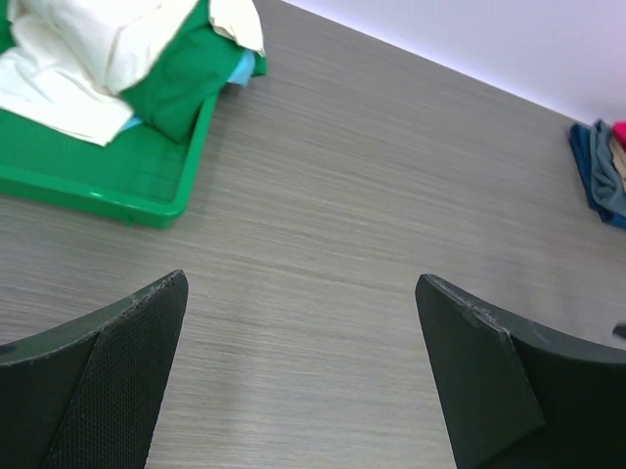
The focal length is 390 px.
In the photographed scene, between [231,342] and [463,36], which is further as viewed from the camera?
[463,36]

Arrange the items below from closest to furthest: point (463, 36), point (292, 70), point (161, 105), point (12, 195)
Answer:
point (12, 195) → point (161, 105) → point (292, 70) → point (463, 36)

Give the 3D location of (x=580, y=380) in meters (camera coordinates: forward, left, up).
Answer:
(0.063, -0.044, -0.024)

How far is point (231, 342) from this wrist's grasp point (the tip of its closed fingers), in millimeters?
245

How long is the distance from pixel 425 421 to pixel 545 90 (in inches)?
27.64

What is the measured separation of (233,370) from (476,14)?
2.224 feet

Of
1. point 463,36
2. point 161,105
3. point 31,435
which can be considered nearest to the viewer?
point 31,435

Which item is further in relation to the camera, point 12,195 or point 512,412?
point 12,195

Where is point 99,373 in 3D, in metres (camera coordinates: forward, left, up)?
(0.086, 0.049, -0.031)

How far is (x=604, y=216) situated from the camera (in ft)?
2.188

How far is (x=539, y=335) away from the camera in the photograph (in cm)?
8.6

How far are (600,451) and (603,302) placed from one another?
2.092 ft

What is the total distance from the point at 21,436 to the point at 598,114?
40.58 inches

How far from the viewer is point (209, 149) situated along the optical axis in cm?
45.5

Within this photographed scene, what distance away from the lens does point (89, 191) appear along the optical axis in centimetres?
32.1

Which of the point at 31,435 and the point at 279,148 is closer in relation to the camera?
the point at 31,435

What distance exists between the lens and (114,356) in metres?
0.093

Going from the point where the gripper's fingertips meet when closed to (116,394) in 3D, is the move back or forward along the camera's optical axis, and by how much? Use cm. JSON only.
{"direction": "back", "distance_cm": 5.5}

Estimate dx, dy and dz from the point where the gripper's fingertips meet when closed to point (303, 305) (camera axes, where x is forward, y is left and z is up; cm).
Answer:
(25.9, 0.8, -5.5)

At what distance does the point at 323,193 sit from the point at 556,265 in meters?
0.373

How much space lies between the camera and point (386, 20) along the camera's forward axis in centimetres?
66.3

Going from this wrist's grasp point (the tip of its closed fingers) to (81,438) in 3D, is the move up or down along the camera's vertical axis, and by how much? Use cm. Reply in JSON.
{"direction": "down", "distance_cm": 2.4}

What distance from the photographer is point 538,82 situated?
74.9 centimetres

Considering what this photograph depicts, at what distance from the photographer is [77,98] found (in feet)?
1.310

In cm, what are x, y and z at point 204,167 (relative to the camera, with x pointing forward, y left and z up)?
(44.3, 12.6, 8.0)

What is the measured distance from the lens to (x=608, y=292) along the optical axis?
0.581 metres

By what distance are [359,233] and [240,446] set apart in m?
0.264
